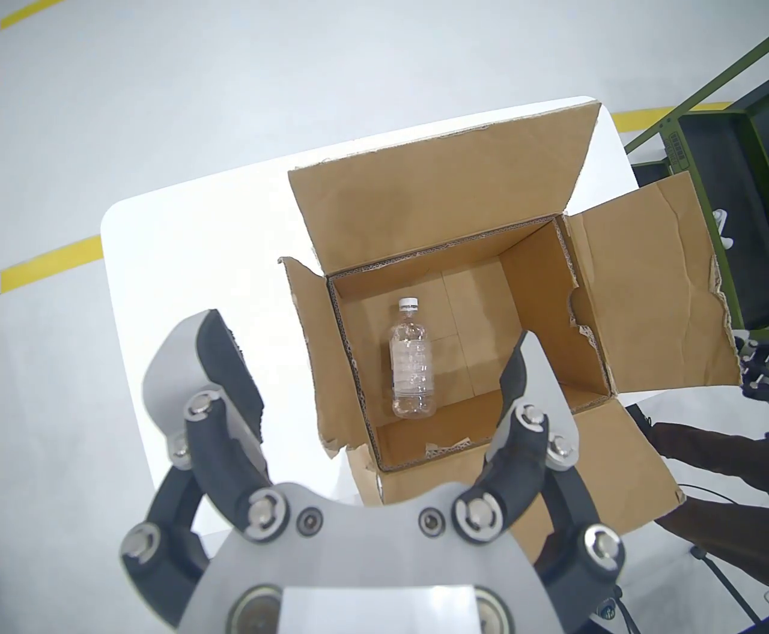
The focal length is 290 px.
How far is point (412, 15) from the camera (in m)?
1.247
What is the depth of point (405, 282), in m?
0.479
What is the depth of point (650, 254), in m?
0.294
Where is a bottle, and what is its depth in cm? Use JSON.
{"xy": [411, 365], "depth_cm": 43.1}
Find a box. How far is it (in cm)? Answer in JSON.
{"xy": [541, 289], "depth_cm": 42.2}
